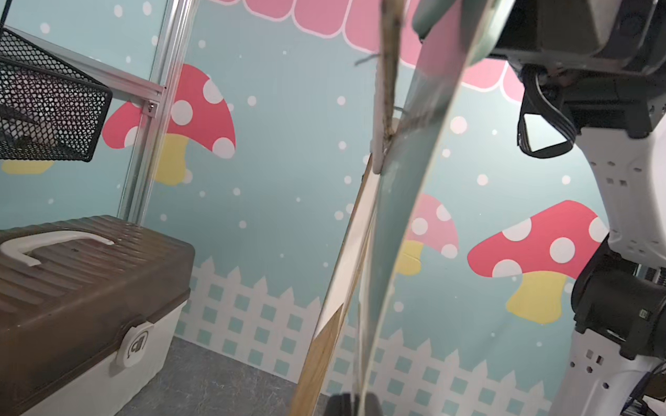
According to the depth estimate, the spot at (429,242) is 68.9 cm from the camera.
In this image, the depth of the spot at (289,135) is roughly 70.9 cm.
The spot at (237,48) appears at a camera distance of 70.7 cm.
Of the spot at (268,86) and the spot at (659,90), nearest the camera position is the spot at (659,90).
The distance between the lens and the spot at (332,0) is 67.2 cm.
